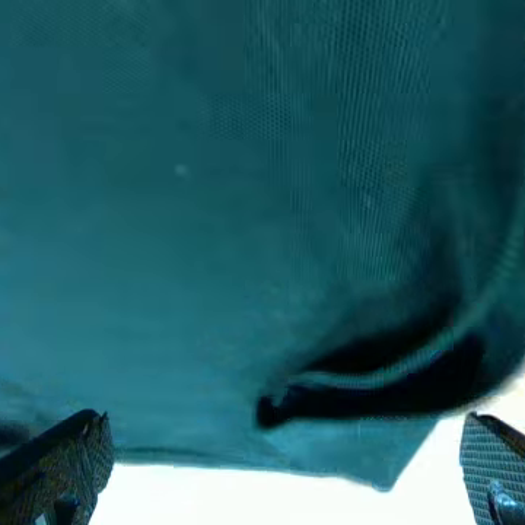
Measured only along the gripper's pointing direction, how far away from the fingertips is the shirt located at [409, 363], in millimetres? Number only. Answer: 49
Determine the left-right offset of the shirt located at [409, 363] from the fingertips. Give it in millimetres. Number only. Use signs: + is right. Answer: 38
